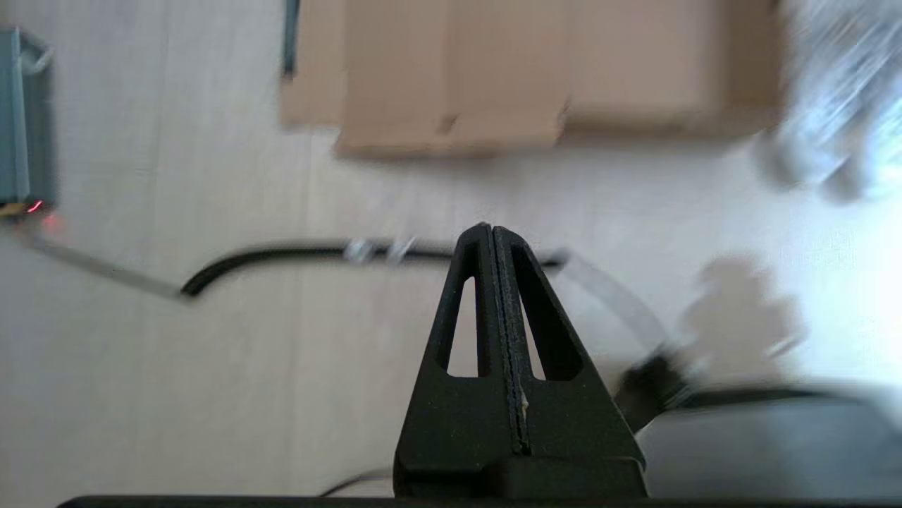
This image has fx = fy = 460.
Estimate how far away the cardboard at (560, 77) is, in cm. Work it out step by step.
Real size ≈ 68.8 cm
Endpoints: (285, 77), (779, 77)
Apparent size = 779 − 285 = 494 px
Distance = focal length × real size / apparent size = 460 × 68.8 / 494 = 64.1 cm
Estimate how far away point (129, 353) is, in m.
0.61
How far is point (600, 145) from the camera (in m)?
0.69
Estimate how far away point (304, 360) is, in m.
0.63
